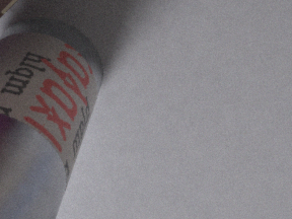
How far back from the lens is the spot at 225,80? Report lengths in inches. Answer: about 7.5 in
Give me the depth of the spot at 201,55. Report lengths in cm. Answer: about 18.6 cm
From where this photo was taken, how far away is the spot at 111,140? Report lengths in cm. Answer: about 21.5 cm
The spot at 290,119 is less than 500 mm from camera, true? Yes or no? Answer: yes
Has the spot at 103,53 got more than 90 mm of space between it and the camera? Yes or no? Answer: yes
